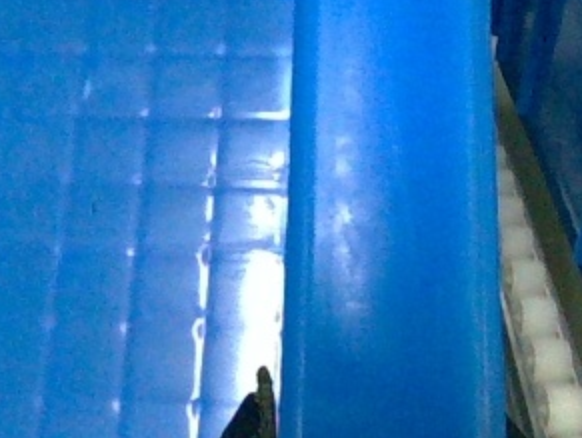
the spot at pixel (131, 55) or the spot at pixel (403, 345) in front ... the spot at pixel (403, 345)
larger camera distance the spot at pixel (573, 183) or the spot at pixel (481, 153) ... the spot at pixel (573, 183)
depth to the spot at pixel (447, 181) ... 6.9 cm
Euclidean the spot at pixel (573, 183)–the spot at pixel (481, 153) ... 45.5 cm
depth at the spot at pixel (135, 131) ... 23.9 cm
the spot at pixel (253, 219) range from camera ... 22.8 cm
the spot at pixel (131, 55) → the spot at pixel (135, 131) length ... 2.6 cm
